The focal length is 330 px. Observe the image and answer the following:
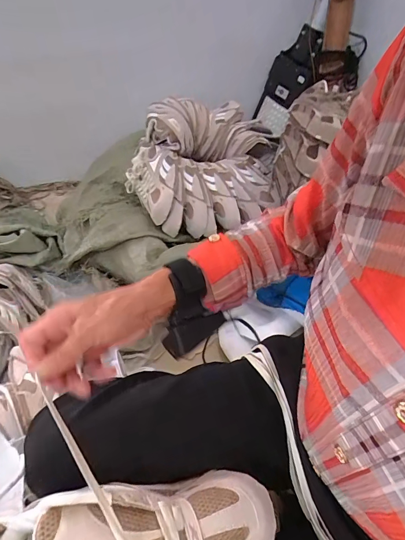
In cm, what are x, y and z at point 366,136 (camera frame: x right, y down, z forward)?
(11.1, -9.0, 22.5)

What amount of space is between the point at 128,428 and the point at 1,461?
0.175m

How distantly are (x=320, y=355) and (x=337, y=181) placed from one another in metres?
0.138

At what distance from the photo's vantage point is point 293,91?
126.1 centimetres

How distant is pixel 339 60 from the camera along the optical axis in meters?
1.094

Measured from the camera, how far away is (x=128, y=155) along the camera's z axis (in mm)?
1084

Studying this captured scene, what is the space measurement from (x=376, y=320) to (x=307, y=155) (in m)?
0.648

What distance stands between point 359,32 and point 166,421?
130.5cm

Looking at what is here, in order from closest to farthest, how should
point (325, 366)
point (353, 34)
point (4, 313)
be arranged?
point (325, 366) < point (4, 313) < point (353, 34)

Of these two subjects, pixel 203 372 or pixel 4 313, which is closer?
pixel 203 372

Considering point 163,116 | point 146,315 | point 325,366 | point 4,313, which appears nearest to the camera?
point 325,366

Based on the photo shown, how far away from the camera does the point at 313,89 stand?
2.641 feet

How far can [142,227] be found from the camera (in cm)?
84.9

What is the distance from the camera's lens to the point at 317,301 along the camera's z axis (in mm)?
245

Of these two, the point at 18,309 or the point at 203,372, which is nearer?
the point at 203,372

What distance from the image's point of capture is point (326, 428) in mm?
258

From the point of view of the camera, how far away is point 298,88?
4.128 feet

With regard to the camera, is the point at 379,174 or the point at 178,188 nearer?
the point at 379,174

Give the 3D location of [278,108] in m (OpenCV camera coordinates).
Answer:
(0.300, -0.635, 1.314)

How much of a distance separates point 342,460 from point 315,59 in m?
1.322

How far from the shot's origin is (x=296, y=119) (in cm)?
78.4

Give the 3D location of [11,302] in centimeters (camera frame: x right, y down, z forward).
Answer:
(-46.4, 7.8, 81.3)

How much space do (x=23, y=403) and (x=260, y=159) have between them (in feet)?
2.877
